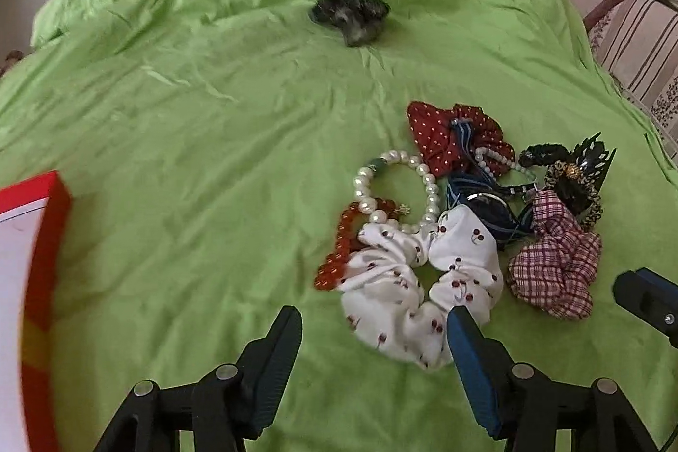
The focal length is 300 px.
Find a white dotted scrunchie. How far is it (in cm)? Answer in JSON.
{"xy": [384, 305], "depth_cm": 12.9}
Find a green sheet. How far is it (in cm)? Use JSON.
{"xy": [206, 126], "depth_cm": 19.8}
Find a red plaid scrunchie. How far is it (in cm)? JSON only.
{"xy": [550, 274], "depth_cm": 15.2}
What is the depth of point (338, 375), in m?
0.131
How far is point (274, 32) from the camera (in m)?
0.296
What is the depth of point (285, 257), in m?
0.158
